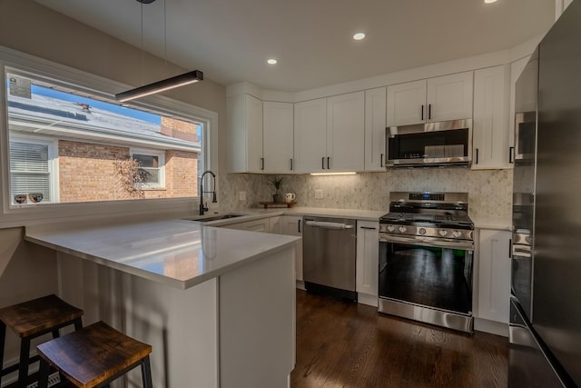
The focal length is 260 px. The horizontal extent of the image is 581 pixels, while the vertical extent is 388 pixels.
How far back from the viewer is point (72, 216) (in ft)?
6.77

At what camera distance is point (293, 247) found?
5.54ft

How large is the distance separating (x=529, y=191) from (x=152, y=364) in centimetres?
204

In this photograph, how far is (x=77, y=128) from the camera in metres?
2.20

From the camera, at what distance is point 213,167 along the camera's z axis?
3.33 meters

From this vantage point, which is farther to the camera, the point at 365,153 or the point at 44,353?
the point at 365,153

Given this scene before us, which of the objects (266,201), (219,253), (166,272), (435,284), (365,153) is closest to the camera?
(166,272)

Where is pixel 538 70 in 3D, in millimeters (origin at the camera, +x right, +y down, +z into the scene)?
(1044, -519, 1104)

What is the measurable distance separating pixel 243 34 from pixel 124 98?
3.59 ft

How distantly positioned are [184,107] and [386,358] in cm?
305

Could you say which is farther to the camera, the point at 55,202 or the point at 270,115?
the point at 270,115

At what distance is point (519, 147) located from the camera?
1379mm

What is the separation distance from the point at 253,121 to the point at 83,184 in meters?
1.96

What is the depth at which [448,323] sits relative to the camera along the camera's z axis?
2.43m

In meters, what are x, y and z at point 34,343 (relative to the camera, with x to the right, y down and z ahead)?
(-1.84, 1.07, 1.88)

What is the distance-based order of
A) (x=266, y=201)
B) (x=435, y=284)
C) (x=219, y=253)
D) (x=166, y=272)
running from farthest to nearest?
(x=266, y=201)
(x=435, y=284)
(x=219, y=253)
(x=166, y=272)

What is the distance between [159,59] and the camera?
104 inches

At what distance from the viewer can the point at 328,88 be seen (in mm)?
3426

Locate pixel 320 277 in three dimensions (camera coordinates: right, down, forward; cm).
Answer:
(36, 101, 317)

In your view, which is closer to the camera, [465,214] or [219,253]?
[219,253]

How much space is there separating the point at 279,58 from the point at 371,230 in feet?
6.71

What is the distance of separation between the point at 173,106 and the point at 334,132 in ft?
6.27

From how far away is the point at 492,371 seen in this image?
1.88 m
